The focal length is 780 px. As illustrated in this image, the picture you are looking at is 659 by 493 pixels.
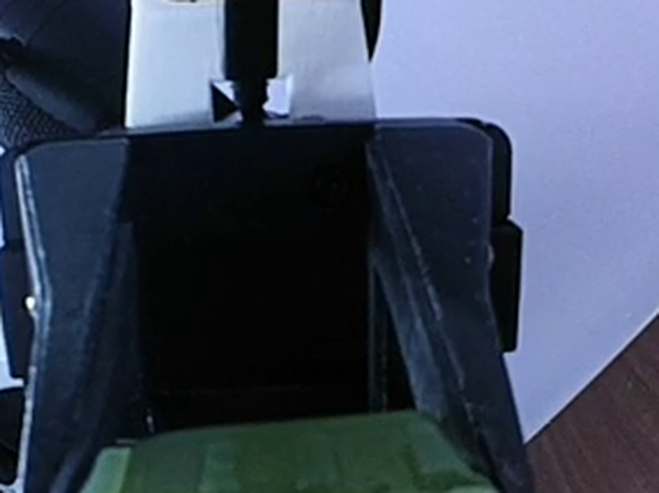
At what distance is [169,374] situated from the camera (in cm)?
14.8

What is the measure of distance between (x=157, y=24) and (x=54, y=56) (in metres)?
0.078

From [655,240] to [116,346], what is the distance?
67.9 cm

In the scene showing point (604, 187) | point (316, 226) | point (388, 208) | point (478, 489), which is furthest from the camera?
point (604, 187)

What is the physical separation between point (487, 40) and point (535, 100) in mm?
66

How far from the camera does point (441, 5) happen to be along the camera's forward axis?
24.21 inches

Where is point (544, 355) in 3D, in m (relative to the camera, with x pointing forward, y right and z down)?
(0.708, 0.202, 0.100)

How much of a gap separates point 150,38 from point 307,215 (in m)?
0.045

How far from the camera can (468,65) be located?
63.1cm

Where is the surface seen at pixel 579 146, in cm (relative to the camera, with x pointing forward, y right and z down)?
(65.7, 21.8, -8.8)

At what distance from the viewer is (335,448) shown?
74 millimetres

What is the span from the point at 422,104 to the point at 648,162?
0.709 ft

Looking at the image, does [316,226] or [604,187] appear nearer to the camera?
[316,226]

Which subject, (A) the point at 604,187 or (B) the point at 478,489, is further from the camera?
(A) the point at 604,187

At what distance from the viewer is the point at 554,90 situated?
0.642m

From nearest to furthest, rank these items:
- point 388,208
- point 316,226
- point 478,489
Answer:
point 478,489, point 388,208, point 316,226

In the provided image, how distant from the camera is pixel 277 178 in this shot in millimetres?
137

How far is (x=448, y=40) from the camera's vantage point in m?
0.623

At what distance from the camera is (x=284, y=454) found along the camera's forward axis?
2.87 inches

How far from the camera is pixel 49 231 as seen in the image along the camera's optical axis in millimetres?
106

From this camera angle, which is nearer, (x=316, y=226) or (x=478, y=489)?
(x=478, y=489)

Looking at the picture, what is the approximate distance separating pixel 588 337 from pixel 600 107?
8.41 inches

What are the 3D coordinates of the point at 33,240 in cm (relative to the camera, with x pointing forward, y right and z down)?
(10.6, -4.2, -0.1)
